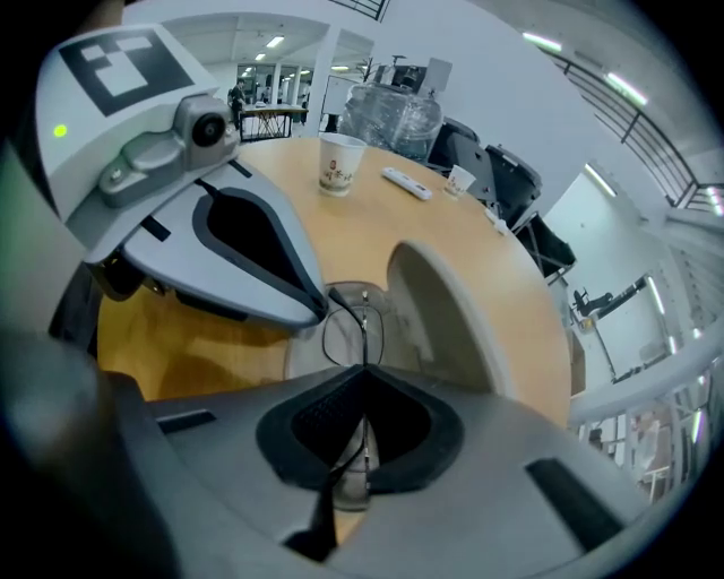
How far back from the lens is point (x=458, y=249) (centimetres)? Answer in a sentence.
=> Point (x=458, y=249) sits about 28.9 centimeters away.
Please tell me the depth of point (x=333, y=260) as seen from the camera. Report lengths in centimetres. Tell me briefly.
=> Close to 19.2 centimeters.
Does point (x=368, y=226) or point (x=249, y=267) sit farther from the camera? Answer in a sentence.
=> My answer is point (x=368, y=226).
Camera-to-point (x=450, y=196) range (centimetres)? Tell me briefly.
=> Maybe 45.0 centimeters.
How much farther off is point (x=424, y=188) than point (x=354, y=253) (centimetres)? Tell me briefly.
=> Approximately 15.4 centimeters.
